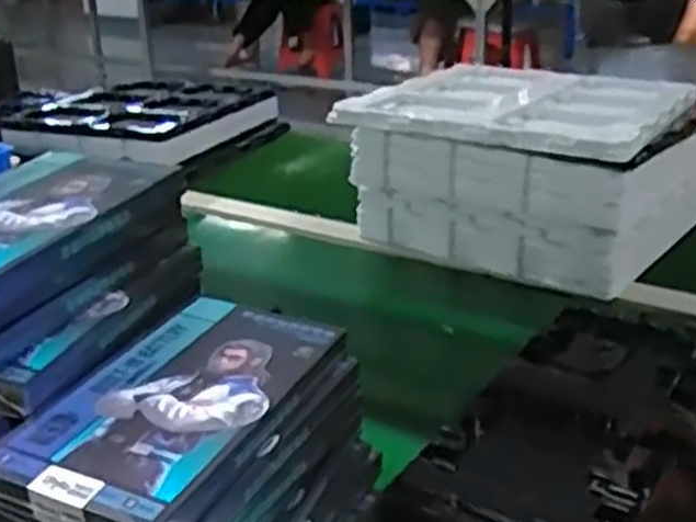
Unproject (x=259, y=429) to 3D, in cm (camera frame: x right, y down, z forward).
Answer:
(-3.9, 7.4, 38.1)

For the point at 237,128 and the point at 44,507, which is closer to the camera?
the point at 44,507

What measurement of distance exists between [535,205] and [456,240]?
10.1 cm

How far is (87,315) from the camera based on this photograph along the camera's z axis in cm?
44.2

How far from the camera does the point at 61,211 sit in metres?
0.435

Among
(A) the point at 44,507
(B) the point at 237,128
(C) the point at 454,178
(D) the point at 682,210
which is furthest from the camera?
(B) the point at 237,128

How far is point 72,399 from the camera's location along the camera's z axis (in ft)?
1.299

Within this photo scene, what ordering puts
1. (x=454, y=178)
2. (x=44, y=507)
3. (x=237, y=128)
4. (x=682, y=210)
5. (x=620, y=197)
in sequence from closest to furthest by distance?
(x=44, y=507) → (x=620, y=197) → (x=454, y=178) → (x=682, y=210) → (x=237, y=128)

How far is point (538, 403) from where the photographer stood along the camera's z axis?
604 millimetres

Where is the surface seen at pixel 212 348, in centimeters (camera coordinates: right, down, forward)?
(-6.9, 4.4, 43.8)

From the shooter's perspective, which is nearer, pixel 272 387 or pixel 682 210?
pixel 272 387

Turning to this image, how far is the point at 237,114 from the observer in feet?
4.103

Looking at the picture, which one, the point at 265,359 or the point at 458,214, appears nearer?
the point at 265,359

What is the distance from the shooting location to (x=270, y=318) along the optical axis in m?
0.462

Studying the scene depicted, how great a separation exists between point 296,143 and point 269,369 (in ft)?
3.049

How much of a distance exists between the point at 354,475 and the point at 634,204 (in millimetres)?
409

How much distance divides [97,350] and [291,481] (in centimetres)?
11.6

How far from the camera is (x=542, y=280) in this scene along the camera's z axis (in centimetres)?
82.3

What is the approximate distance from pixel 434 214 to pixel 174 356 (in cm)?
47.8

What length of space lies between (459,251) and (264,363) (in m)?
0.477

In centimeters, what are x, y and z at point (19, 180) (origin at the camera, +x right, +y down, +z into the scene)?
(-18.5, -4.5, 48.1)

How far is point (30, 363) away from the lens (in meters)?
0.401

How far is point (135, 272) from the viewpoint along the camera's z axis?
475 mm
